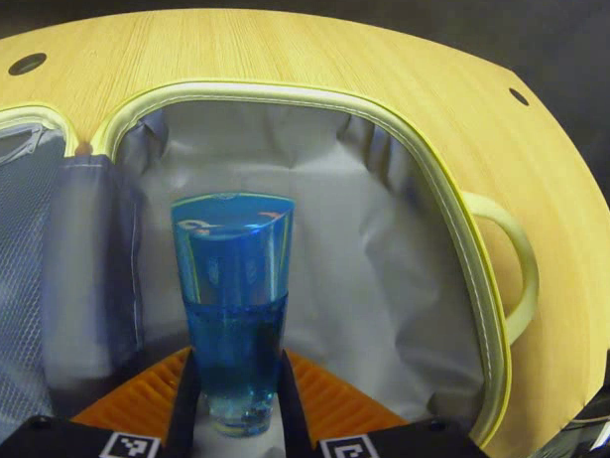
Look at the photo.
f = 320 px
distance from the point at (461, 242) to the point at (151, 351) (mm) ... 209
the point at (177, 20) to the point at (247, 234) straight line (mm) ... 490
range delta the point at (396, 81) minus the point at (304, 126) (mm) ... 147
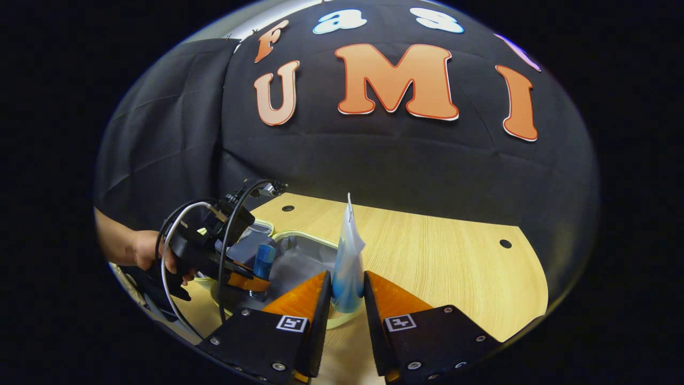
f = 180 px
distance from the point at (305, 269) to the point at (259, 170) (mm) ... 577
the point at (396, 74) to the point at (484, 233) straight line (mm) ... 620
